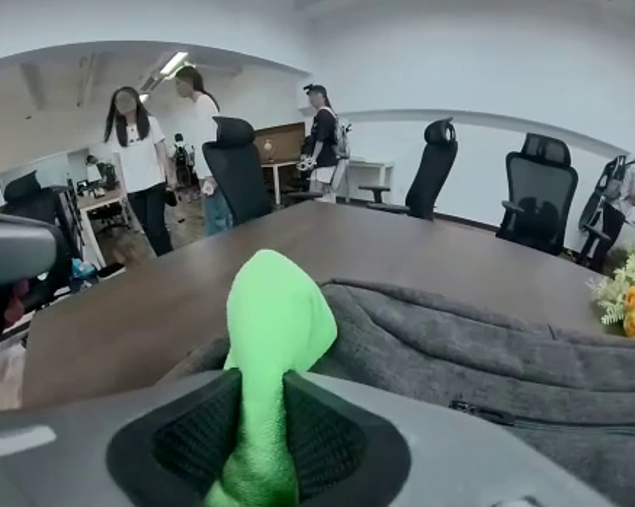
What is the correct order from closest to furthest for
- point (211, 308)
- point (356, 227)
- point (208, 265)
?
1. point (211, 308)
2. point (208, 265)
3. point (356, 227)

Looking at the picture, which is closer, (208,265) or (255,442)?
(255,442)

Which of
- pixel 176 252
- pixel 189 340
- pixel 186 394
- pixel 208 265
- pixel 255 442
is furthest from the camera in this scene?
pixel 176 252

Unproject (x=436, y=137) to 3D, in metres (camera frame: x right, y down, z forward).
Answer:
(0.729, -0.678, 1.210)

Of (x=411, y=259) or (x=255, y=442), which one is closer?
(x=255, y=442)

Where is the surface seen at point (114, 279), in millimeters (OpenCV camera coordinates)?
(-354, 44, 281)

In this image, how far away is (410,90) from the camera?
8.251ft

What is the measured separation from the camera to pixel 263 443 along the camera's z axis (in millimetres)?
80

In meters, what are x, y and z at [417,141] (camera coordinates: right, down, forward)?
(1.395, -1.485, 2.807)

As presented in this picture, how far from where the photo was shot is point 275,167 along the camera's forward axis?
332.3 centimetres

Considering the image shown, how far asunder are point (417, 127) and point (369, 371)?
340.4cm

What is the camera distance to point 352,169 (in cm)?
343.0

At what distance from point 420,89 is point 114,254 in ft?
14.576

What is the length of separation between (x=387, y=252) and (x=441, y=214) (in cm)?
312.9

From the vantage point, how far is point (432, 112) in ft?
8.356

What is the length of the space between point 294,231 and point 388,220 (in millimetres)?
250

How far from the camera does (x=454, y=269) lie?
349 millimetres

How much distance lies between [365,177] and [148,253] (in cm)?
320.1

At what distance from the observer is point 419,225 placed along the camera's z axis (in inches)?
20.93

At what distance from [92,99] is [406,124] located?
237.89 inches

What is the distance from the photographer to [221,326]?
22.1 cm

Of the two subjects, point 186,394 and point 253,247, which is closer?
point 186,394

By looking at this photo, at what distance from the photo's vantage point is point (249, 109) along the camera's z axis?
3.801 m
